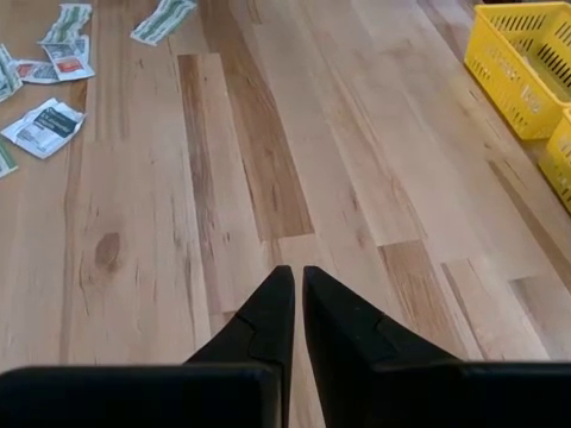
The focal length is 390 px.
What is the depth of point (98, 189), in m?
0.303
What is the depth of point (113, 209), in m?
0.294
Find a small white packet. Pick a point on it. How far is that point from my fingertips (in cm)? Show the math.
Where the fingertips would meet: pixel (302, 278), depth ≈ 10.9 cm
Small white packet: pixel (48, 126), depth ≈ 33.1 cm
Forward = object depth - fingertip depth = 33.1 - 10.9 = 22.2 cm
Right of the fingertips ≈ -19.9 cm
Down from the fingertips ≈ -9.3 cm
Total distance = √(forward² + right² + down²) = √(22.2² + (-19.9)² + (-9.3)²) = 31.2 cm
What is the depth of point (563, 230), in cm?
31.4
